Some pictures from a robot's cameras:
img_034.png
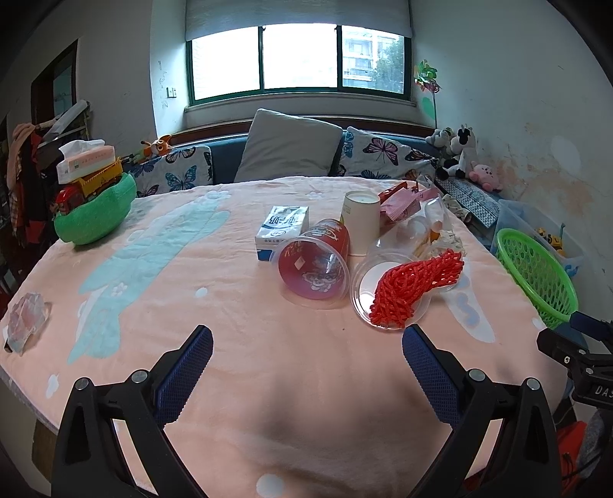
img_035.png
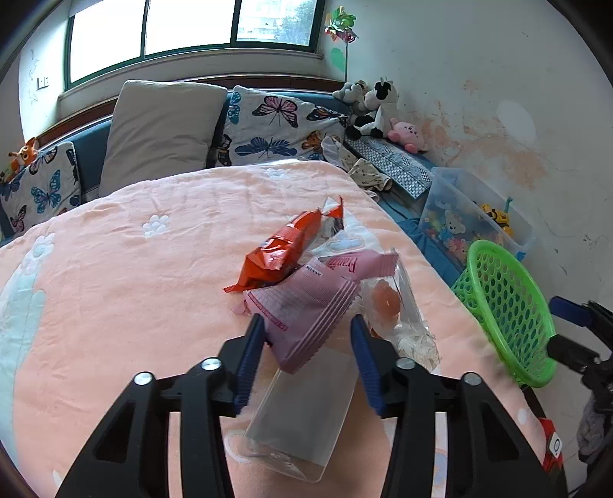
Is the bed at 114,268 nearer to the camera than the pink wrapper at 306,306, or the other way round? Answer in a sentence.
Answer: The pink wrapper sits closer.
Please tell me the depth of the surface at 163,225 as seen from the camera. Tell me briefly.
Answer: 267 mm.
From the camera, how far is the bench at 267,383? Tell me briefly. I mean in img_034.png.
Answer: Approximately 199 mm.
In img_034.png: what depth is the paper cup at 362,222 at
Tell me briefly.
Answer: Close to 328 mm.
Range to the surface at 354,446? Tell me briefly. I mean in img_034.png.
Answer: Roughly 147 mm from the viewpoint.
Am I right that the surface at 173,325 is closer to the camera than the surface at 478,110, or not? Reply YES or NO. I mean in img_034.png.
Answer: YES
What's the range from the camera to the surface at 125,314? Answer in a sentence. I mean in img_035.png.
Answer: Its depth is about 177 mm.
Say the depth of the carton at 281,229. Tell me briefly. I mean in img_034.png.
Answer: Close to 336 mm.
